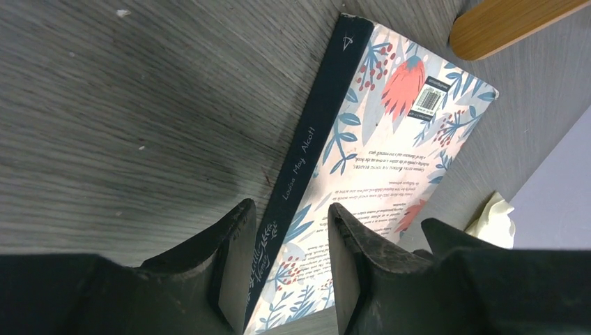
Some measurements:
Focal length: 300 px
The depth at point <393, 112> is 156 mm.
The estimated depth of point <318, 206> from the camera is 163 mm.
Point <334, 24> has a depth from the camera of 135 mm.
